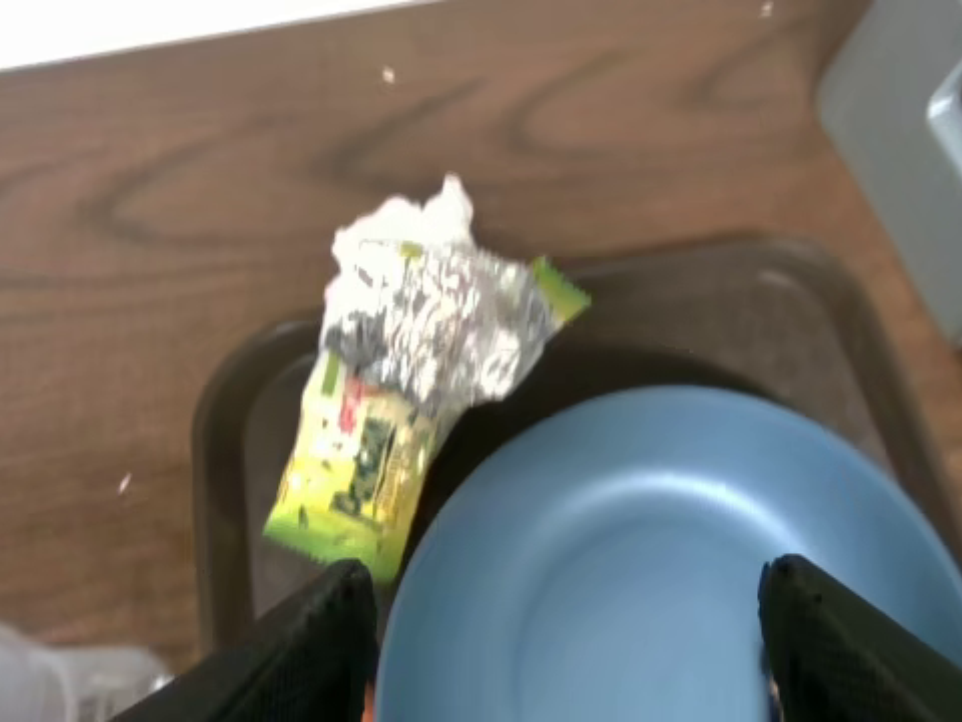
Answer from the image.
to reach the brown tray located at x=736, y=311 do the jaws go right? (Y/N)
Y
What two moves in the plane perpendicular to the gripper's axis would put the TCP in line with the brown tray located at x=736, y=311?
right by 80 mm and down by 43 mm
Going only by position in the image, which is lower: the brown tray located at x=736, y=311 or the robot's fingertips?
the robot's fingertips
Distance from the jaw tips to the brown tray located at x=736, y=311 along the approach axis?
about 219 mm
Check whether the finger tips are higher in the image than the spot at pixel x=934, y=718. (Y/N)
Y
